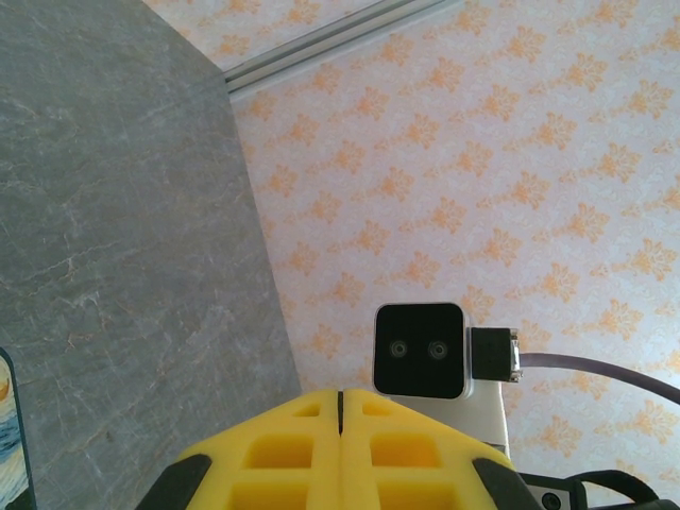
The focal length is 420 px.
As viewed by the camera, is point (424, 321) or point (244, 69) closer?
point (424, 321)

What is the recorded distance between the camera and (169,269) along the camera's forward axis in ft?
1.37

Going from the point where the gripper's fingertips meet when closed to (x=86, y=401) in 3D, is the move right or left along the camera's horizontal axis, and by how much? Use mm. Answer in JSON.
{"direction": "left", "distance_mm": 175}

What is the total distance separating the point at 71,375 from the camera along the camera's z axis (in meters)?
0.28

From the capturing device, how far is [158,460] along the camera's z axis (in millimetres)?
336

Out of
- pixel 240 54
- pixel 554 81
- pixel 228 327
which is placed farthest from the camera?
pixel 240 54

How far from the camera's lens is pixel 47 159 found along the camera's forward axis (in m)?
0.32

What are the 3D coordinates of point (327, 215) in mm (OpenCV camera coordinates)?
(-12, -68, 701)

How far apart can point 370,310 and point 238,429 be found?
0.61 meters

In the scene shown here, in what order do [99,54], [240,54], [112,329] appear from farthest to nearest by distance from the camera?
[240,54] → [99,54] → [112,329]

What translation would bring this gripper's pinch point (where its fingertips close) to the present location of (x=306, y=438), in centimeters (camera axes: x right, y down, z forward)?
(-0.6, -0.4, -2.3)

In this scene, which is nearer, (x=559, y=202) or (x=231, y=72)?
(x=559, y=202)

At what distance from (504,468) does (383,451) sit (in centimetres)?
2.0

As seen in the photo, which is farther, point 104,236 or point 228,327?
point 228,327

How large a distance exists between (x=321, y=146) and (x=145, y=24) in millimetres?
308

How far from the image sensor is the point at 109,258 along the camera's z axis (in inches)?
13.65

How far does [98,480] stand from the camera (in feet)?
0.92

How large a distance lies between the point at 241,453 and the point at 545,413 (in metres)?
0.64

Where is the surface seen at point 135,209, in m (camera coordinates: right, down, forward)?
(-0.189, -0.044, 0.394)

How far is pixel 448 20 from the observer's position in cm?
65.4

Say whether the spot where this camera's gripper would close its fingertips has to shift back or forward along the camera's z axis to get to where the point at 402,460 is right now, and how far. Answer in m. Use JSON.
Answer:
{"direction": "back", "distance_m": 0.022}

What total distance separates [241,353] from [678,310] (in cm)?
57.9

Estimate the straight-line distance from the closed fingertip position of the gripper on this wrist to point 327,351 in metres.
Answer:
0.61

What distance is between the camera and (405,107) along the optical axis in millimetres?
671

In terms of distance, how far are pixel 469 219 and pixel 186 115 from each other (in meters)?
0.43

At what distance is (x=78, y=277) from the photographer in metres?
0.31

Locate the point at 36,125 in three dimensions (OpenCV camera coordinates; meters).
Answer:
(-0.227, -0.099, 0.315)
